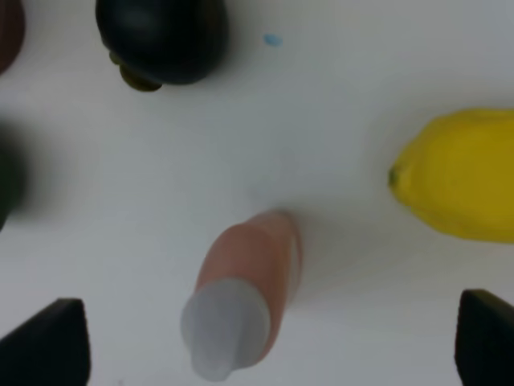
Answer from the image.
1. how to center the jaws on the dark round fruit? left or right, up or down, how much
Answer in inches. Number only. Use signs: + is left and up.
[1.8, 2.2]
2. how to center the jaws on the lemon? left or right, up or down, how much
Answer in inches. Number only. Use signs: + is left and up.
[-3.2, 0.2]
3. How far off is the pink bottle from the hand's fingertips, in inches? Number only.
1.6
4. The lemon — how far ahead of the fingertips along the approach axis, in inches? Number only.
3.7
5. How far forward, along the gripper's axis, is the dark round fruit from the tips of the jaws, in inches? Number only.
4.8
